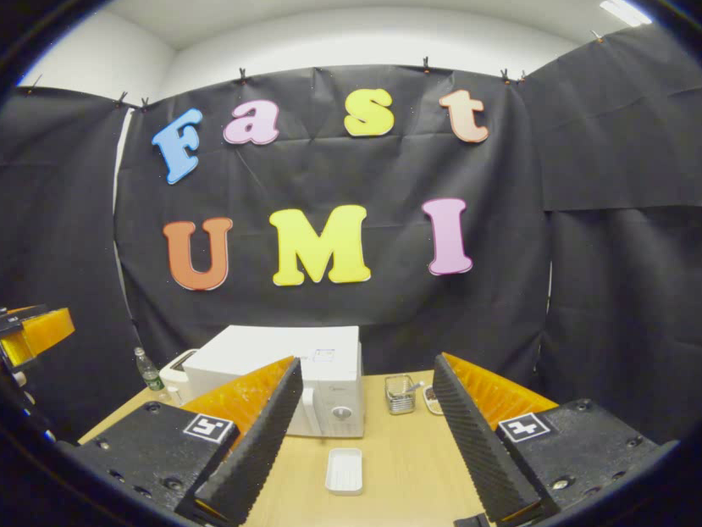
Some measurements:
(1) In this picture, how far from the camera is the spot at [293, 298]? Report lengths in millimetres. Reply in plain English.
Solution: Seen from the camera, the spot at [293, 298] lies at a depth of 995 mm.
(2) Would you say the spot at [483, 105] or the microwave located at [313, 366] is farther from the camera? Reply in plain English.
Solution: Of the two, the spot at [483, 105] and the microwave located at [313, 366], the farther is the spot at [483, 105].
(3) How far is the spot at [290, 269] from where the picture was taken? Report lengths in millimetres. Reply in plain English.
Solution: Measured from the camera, the spot at [290, 269] is 990 mm away.
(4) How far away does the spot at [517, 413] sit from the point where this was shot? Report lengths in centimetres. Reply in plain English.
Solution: The camera is separated from the spot at [517, 413] by 7.3 cm.
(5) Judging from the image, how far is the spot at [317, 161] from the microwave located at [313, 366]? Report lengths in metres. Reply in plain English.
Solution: The spot at [317, 161] and the microwave located at [313, 366] sit about 0.800 m from each other.
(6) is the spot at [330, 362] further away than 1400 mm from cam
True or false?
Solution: false
